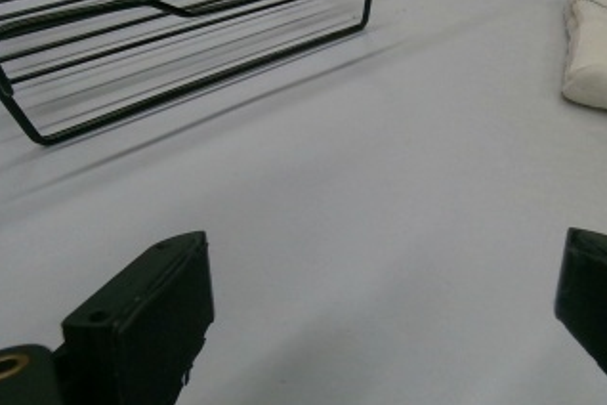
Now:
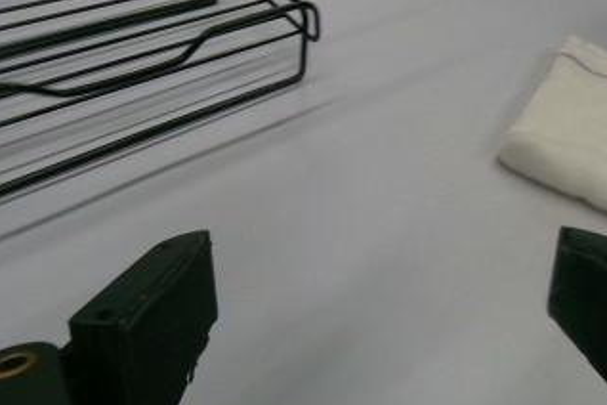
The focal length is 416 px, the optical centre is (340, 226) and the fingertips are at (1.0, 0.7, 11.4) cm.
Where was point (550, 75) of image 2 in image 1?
[583, 17]
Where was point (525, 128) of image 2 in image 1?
[587, 63]
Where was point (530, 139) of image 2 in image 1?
[597, 70]
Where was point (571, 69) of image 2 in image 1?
[596, 10]
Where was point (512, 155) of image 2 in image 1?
[581, 88]
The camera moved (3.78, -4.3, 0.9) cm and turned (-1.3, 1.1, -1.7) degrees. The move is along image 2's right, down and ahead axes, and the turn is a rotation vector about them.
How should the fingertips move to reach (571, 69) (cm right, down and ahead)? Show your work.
Same point in image 1: (596, 10)
Lens distortion: small
Without the rotation = (596, 10) rotated by (1.3, -1.1, 1.7) degrees = (594, 8)
Shift in y = 8 - 69 = -61 px
Pixels from centre = 8 - 226 = -218 px
Depth = (focal length × move down - pixels from centre × move ahead) / shift = (416 × (-4.3) - (-218) × 0.9) / (-61) = (-1788.8 - (-196.2)) / (-61) = -1592.6 / (-61) = 26.1 cm
Right of the camera ≈ 14.7 cm
Down from the camera ≈ -9.9 cm
Offset = (right, down, depth) - fingertips = (14.7, -9.9, 26.1) - (1.0, 0.7, 11.4) = (13.7, -10.6, 14.7) cm
If I closed now, would that point be between the fingertips? no
